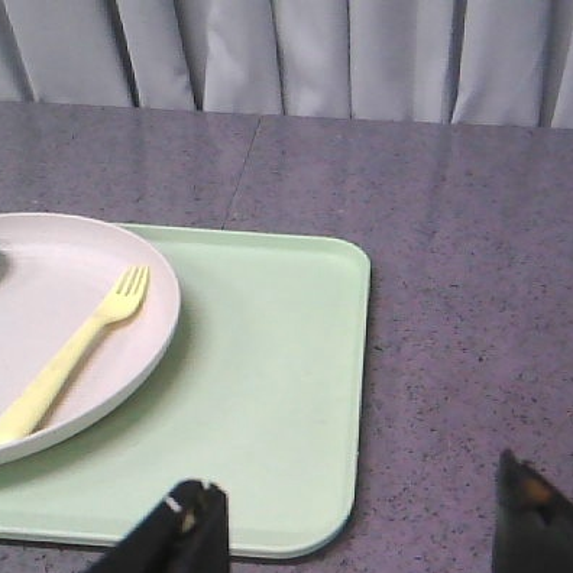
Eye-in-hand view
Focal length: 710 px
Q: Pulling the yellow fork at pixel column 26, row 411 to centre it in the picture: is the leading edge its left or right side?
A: right
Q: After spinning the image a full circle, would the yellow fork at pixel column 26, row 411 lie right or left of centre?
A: left
